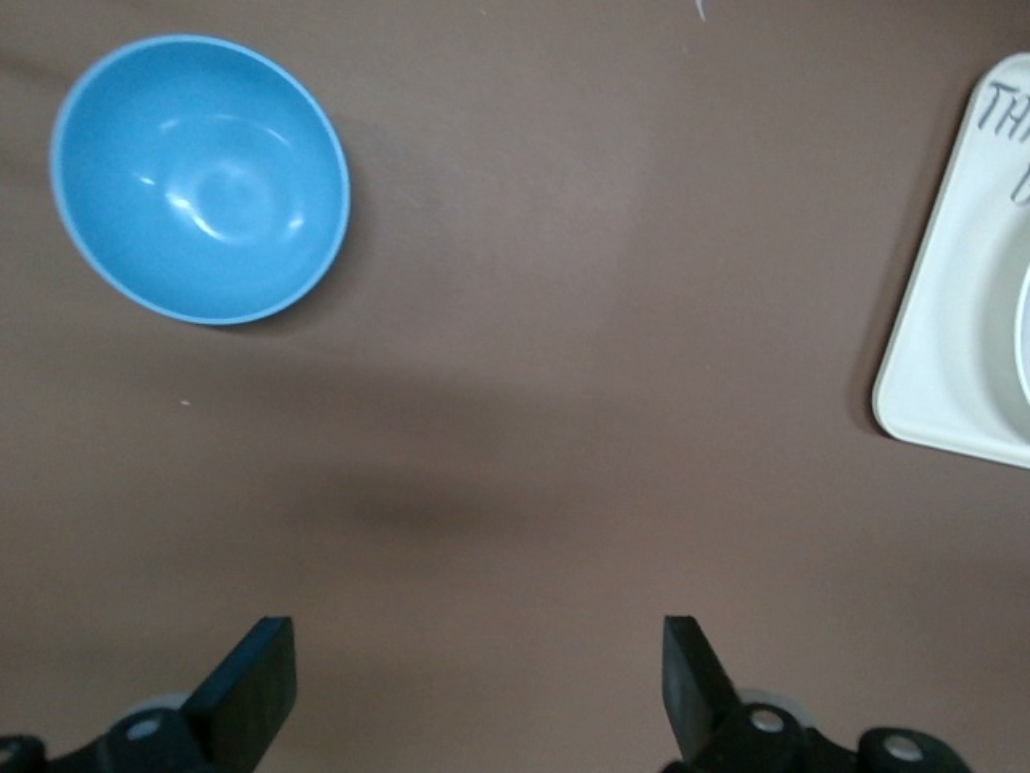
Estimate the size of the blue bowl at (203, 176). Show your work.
Real size ~ 13.4 cm
Opposite edges: (103, 276), (297, 82)
Apparent size = sqrt((297 - 103)**2 + (276 - 82)**2) = 274 px
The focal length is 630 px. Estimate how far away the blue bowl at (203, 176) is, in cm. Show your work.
Depth = focal length * real size / apparent size = 630 * 13.4 / 274 = 30.8 cm
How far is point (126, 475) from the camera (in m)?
0.370
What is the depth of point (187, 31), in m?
0.331
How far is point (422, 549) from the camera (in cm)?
41.0
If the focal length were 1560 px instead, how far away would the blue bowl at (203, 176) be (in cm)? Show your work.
Depth = focal length * real size / apparent size = 1560 * 13.4 / 274 = 76.3 cm
